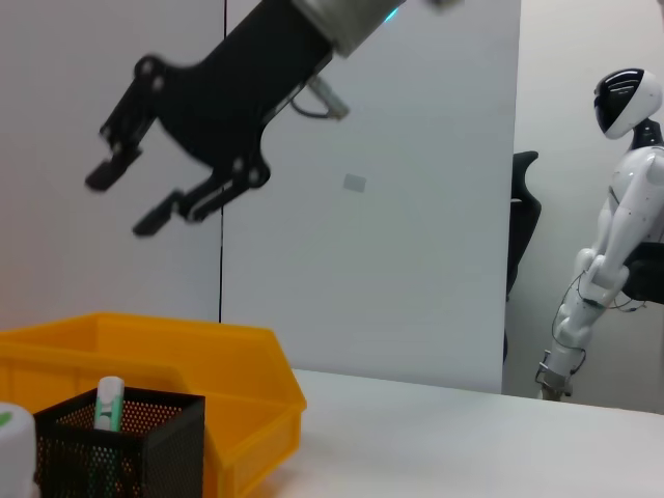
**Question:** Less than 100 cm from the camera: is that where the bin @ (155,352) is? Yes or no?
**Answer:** Yes.

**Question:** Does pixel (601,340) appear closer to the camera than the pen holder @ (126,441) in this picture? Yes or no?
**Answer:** No.

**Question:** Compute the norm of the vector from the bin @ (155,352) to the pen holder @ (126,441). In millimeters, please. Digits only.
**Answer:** 252

